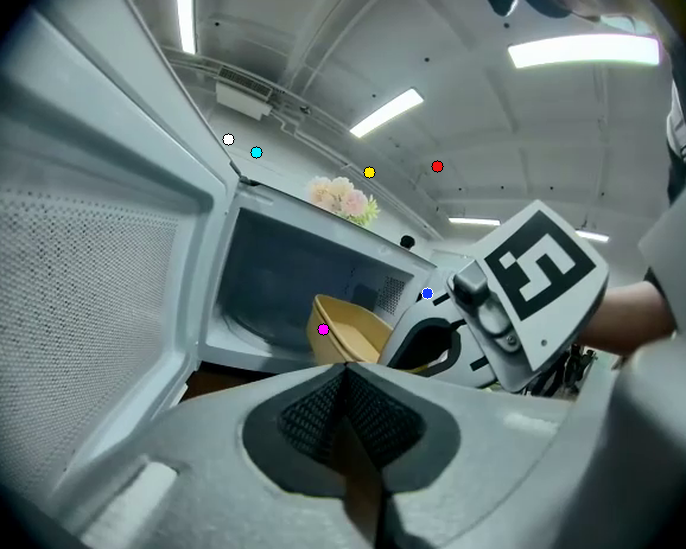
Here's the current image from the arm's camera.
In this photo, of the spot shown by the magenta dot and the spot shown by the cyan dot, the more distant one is the spot shown by the cyan dot.
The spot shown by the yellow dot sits 3.3 m from the camera.
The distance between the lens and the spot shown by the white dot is 2.4 m.
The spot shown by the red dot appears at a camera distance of 3.2 m.
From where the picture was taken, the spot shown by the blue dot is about 0.3 m away.
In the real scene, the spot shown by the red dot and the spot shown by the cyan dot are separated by 3.6 m, point to point.
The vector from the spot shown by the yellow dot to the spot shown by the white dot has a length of 2.7 m.
